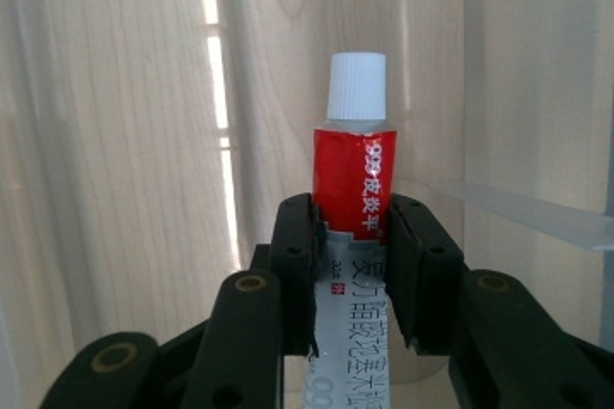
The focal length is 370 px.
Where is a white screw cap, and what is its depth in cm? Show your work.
Location: (357, 96)
Endpoints: (356, 53), (356, 120)
Apparent size = 120 − 53 = 67 px
Physical size ≈ 1.6 cm
Distance = focal length × physical size / apparent size = 370 × 1.6 / 67 = 8.8 cm
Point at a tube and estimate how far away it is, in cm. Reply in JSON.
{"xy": [347, 377], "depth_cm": 10.4}
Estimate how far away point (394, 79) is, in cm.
15.2
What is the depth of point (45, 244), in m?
0.159
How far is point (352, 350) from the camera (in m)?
0.103
